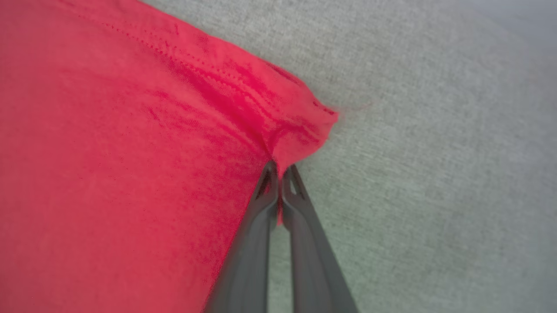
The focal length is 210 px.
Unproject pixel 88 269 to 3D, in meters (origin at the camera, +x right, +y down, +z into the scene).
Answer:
(-0.089, 0.056, 0.096)

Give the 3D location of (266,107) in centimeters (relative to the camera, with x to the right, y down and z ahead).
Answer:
(-0.5, -2.1, 9.9)

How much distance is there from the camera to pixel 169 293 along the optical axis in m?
0.099

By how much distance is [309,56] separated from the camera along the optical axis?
0.105 m

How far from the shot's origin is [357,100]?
106 mm

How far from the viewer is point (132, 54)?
0.101 meters

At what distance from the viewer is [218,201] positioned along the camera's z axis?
104mm

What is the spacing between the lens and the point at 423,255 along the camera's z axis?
0.361ft

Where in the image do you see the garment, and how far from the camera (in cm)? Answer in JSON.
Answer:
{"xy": [287, 118], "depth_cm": 9.8}

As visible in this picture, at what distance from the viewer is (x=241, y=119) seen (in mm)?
103

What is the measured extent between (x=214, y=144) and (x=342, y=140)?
6.4 cm

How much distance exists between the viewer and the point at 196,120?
0.342 ft

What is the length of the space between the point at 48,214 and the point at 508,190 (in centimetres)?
24.3

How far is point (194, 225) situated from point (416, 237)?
0.375ft

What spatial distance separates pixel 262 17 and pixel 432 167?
117mm
